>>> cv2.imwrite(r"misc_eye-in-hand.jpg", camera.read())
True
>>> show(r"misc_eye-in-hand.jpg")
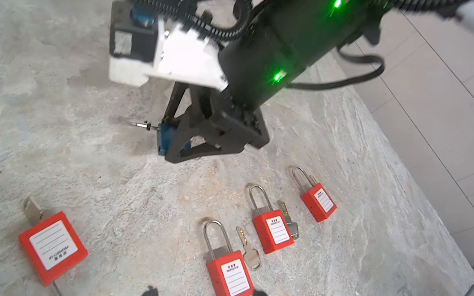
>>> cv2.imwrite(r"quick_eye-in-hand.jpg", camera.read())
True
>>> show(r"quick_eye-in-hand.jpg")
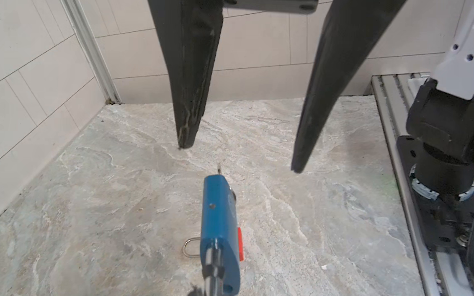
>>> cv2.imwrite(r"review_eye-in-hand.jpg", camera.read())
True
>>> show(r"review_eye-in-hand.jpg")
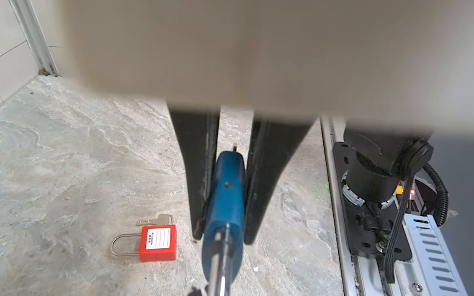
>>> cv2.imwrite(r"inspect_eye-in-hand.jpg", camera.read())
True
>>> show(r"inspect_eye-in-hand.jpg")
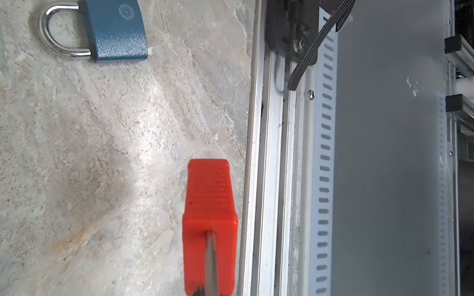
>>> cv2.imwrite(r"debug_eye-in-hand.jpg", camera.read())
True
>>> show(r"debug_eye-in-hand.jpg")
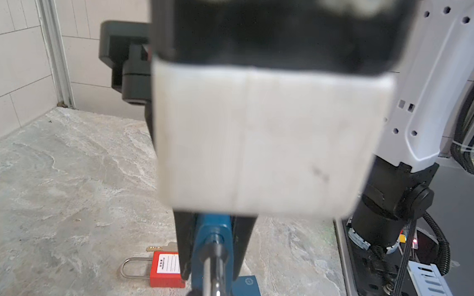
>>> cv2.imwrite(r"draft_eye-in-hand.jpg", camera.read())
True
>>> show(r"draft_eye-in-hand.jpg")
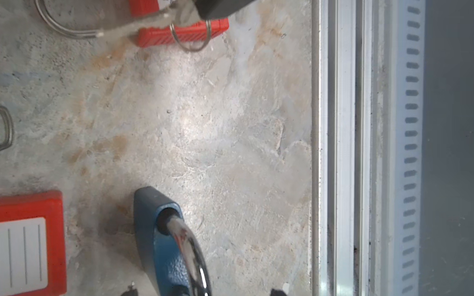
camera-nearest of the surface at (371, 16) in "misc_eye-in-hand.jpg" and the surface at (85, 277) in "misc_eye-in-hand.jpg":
surface at (371, 16) in "misc_eye-in-hand.jpg"
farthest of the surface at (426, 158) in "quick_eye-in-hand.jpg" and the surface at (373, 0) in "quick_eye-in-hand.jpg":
surface at (426, 158) in "quick_eye-in-hand.jpg"
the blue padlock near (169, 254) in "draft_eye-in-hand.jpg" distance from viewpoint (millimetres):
117
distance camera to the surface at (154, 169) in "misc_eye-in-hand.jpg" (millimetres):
342
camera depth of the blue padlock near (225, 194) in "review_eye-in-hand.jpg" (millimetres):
102
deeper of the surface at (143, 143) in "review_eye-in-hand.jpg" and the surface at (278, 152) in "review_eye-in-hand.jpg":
surface at (143, 143) in "review_eye-in-hand.jpg"
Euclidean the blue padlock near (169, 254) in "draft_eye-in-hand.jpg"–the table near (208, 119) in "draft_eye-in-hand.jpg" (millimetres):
76
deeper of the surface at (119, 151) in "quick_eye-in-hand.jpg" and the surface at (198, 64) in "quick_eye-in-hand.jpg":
surface at (119, 151) in "quick_eye-in-hand.jpg"
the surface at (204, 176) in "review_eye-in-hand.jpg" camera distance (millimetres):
99
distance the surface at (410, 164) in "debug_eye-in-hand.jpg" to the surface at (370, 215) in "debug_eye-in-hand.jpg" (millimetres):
95
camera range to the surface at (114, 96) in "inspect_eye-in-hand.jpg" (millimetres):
180
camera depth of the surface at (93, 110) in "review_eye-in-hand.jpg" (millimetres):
590
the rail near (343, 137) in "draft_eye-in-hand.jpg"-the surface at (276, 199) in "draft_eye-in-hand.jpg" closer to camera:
surface at (276, 199) in "draft_eye-in-hand.jpg"
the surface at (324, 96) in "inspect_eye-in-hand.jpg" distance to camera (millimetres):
336
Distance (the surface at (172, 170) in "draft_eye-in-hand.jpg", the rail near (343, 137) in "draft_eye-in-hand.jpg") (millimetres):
138
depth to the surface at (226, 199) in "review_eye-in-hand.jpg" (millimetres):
100
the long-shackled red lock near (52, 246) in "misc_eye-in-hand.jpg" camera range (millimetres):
226
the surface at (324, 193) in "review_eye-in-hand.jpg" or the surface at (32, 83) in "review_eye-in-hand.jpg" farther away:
surface at (32, 83) in "review_eye-in-hand.jpg"
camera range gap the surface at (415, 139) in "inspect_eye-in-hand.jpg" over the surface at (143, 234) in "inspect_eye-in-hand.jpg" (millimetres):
313
